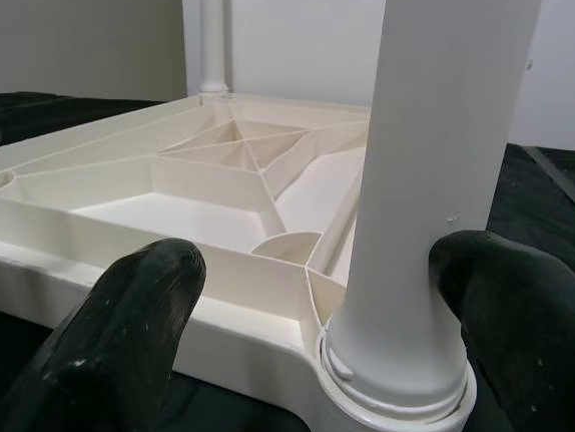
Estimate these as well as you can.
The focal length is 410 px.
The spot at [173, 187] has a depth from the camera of 31 cm.
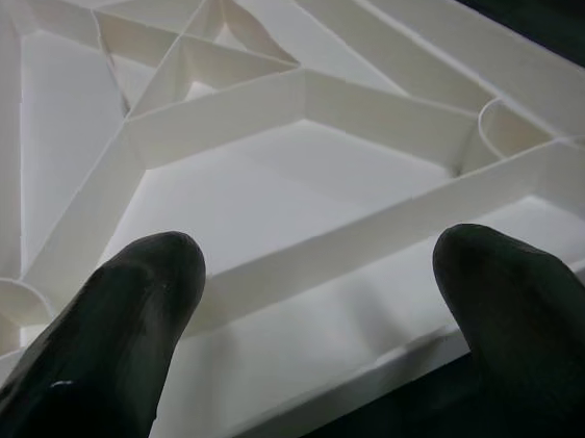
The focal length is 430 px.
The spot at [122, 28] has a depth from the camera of 25 cm.
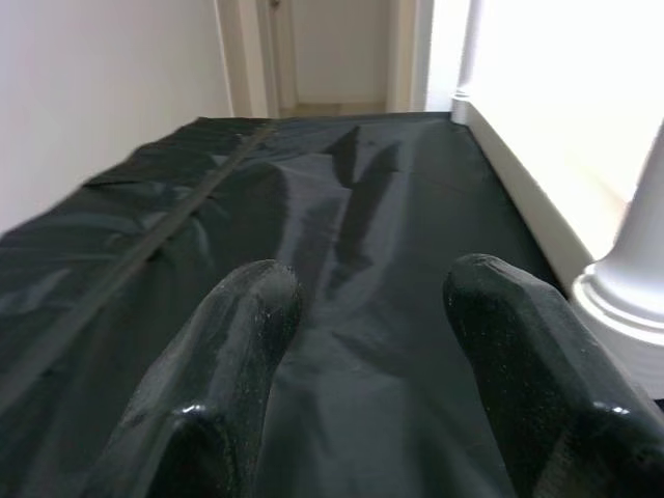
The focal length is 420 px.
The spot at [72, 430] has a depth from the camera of 17 cm.
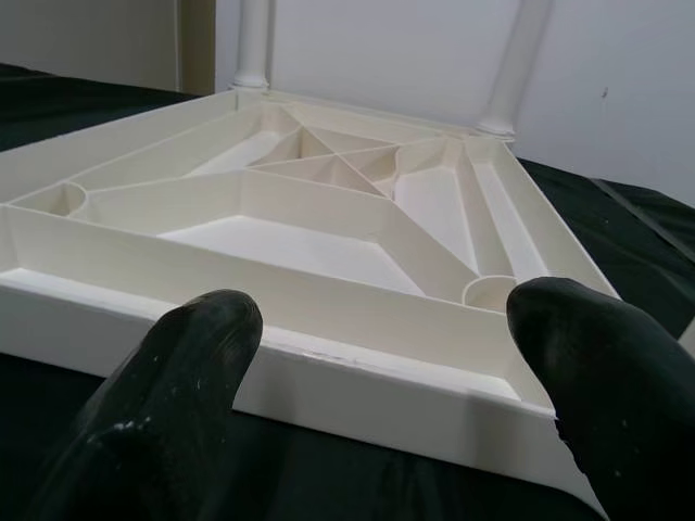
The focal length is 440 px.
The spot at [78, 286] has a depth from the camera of 17 cm.
